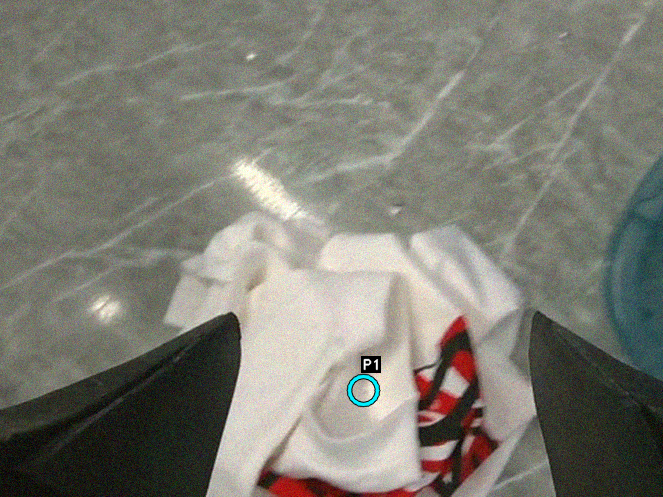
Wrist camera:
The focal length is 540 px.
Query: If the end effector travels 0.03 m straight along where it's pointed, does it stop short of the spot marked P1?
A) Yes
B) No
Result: A
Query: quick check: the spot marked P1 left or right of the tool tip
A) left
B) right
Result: A
